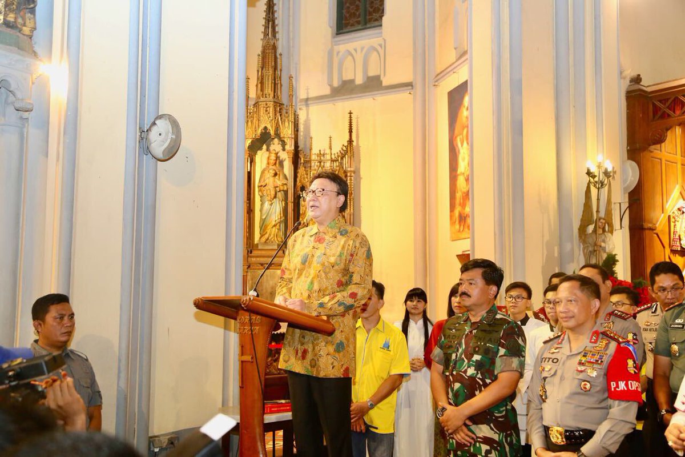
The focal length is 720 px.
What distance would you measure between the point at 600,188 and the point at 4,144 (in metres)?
6.43

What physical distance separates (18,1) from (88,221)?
4.29 ft

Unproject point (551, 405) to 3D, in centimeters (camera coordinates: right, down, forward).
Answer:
(95, 80, 329)

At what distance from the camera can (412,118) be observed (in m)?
12.3

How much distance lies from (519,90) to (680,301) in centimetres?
431

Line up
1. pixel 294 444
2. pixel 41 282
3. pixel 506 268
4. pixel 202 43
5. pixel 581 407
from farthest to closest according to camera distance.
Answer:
pixel 506 268
pixel 294 444
pixel 202 43
pixel 41 282
pixel 581 407

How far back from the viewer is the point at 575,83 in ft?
28.8

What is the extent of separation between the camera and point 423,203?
39.7ft

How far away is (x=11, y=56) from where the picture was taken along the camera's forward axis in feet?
13.3

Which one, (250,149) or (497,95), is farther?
(250,149)

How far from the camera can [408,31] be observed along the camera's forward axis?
12586 millimetres

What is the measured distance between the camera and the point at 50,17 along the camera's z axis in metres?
4.25

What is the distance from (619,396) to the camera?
3.10 metres

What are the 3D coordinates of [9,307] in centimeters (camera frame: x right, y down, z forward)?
(-187, 44, 407)

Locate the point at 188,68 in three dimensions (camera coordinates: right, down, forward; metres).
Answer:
(-1.03, -1.07, 4.84)

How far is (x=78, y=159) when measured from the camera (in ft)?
14.0

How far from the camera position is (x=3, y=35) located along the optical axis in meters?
4.05

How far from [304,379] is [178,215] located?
1.96 m

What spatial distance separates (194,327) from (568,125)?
571cm

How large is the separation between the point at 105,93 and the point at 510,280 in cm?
516

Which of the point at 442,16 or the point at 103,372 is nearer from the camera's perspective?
the point at 103,372

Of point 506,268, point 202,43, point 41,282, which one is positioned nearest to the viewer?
point 41,282
